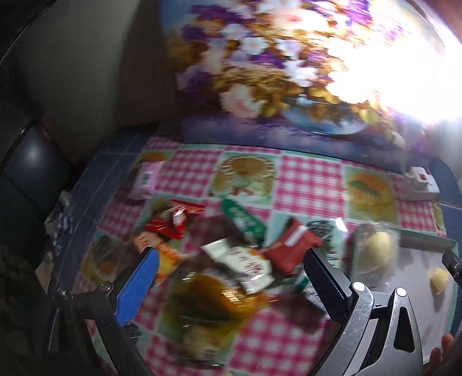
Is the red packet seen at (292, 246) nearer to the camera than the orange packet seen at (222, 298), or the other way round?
I'd say the orange packet.
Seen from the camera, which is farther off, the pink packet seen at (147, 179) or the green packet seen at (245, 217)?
Farther: the pink packet
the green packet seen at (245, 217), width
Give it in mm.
I'd estimate 26 millimetres.
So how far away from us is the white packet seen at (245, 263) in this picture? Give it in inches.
Looks like 8.1 inches.
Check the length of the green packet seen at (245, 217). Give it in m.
Looks like 0.084 metres.
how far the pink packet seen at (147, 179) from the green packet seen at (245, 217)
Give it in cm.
The distance is about 22.1 centimetres.
